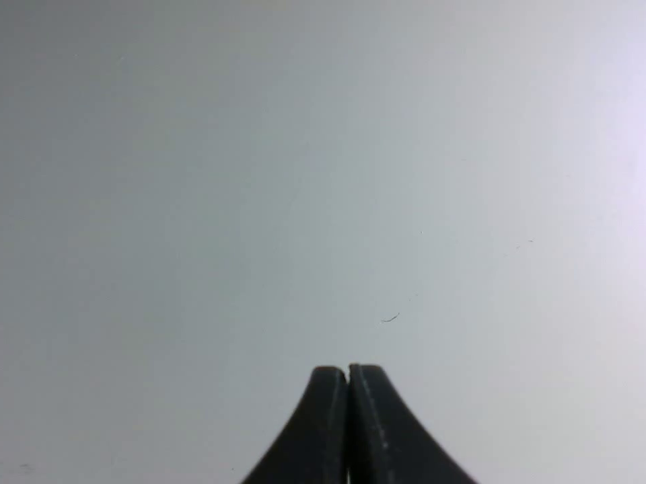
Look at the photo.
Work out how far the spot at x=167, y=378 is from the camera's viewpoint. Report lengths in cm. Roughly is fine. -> 35 cm
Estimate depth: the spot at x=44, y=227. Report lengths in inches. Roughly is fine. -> 14 in
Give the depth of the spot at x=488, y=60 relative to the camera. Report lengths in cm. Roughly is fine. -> 38 cm
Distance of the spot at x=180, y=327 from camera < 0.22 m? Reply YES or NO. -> NO
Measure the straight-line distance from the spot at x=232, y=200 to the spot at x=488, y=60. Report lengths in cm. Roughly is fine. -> 18 cm
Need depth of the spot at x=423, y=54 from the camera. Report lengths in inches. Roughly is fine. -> 15 in
